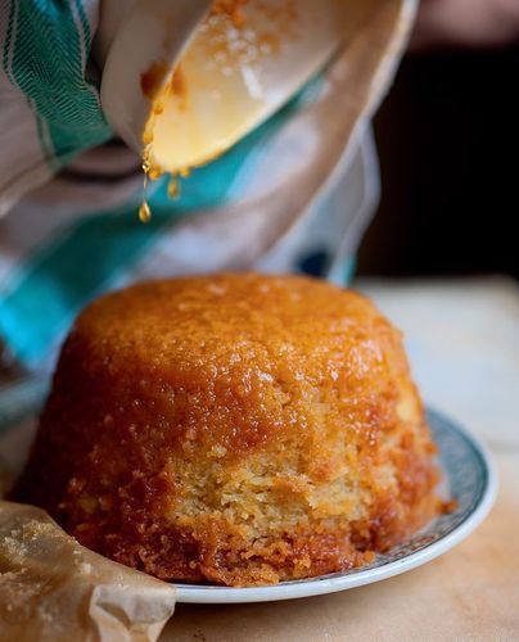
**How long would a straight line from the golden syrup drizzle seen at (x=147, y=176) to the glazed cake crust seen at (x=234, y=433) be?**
4.0 in

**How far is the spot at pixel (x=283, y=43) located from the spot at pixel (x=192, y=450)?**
7.4 in

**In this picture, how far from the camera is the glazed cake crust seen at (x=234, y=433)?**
18.0 in

